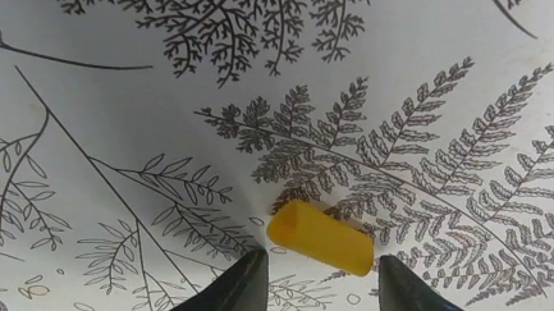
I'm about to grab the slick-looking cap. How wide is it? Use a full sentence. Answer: From the image, the width of the slick-looking cap is estimated at 0.011 m.
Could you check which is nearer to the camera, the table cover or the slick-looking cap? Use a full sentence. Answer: Between the table cover and the slick-looking cap, the one closer to the camera is the table cover.
